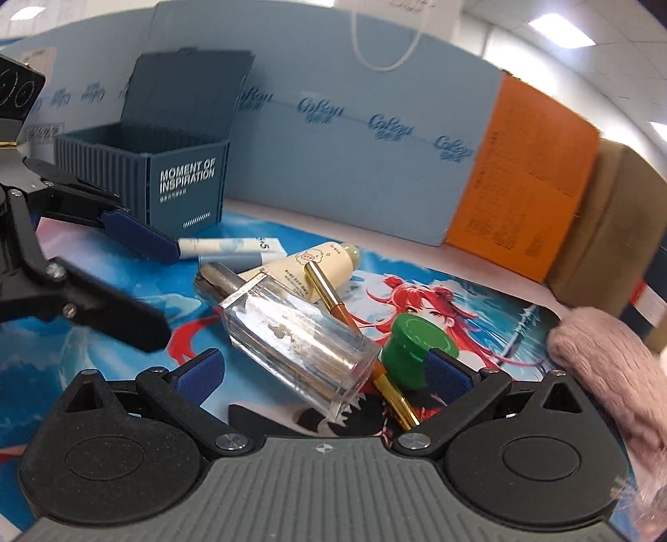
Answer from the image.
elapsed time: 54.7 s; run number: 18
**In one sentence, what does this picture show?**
A dark gripper reaches over a colorful illustrated mat holding a clear bottle, tubes and other small items, with boxes standing behind them.

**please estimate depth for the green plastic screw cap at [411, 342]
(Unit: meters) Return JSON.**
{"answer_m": 0.178}

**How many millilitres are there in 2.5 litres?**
There are 2,500 millilitres in 2.5 litres.

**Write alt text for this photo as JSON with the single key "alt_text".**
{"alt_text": "Black gripper above a colorful illustrated mat with a clear bottle, small tubes and a green lid, with boxes in the background"}

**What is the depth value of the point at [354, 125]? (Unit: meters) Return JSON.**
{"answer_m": 0.348}

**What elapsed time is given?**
The elapsed time given is 54.7 s.

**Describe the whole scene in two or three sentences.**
Small items, including a clear rectangular bottle, a cream tube, a slim gold tube and a green round lid or container, lie on a mat printed with bright anime-style art. Behind them are an open dark blue box, a large blue-grey surface with repeated lettering, an orange box and a brown box. Black gripper parts fill the foreground, and ceiling lights are visible above.

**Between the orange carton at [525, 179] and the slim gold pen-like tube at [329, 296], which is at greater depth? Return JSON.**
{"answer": "orange carton"}

